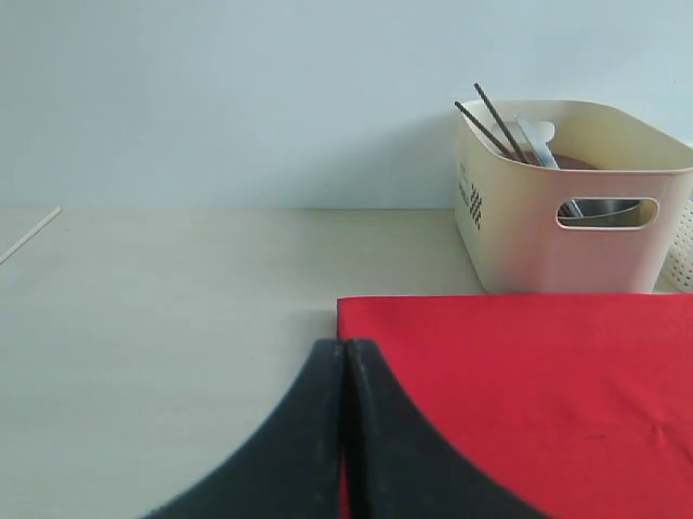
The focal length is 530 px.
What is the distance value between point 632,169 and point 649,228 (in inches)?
5.24

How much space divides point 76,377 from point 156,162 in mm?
323

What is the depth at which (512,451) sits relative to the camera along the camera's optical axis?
1.131ft

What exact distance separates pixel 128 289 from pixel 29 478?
0.220 metres

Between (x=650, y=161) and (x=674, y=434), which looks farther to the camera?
(x=650, y=161)

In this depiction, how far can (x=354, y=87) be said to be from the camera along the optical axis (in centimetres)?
62.5

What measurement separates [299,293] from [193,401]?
0.158m

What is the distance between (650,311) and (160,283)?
0.453 metres

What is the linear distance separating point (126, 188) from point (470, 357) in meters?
0.490

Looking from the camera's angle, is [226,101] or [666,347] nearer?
[666,347]

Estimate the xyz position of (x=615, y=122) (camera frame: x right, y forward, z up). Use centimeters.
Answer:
(29.9, 59.4, 12.5)

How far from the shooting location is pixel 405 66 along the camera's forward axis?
0.614 meters

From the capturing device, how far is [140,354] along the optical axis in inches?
17.50

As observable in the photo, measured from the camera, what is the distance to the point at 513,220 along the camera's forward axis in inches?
18.08

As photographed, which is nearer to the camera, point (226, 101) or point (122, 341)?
point (122, 341)

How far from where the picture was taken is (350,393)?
0.312ft

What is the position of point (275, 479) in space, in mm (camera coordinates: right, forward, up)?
(-8, 66, -30)

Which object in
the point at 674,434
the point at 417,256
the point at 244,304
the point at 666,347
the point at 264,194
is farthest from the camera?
the point at 264,194

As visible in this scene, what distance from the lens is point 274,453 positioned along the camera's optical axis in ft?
0.238

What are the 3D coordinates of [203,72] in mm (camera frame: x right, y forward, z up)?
(-163, 615, 187)

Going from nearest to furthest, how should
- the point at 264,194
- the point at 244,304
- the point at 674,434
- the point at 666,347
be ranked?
the point at 674,434 < the point at 666,347 < the point at 244,304 < the point at 264,194

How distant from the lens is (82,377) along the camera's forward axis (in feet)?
1.376

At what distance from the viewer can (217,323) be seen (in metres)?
0.481
